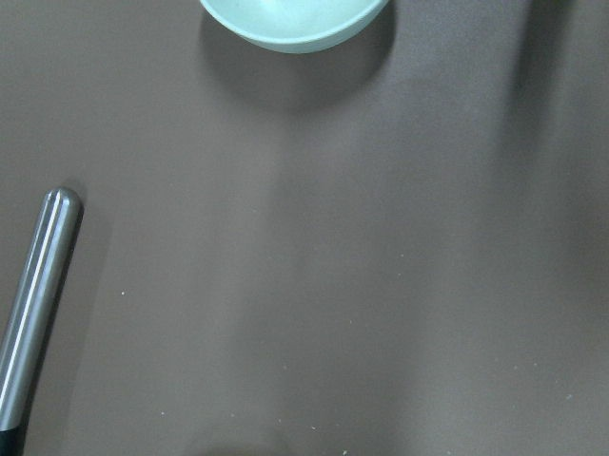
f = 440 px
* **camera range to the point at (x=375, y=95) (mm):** 288
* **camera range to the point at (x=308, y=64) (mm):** 297
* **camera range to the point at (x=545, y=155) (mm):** 267
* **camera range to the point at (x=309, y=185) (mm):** 293
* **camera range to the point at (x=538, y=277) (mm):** 265
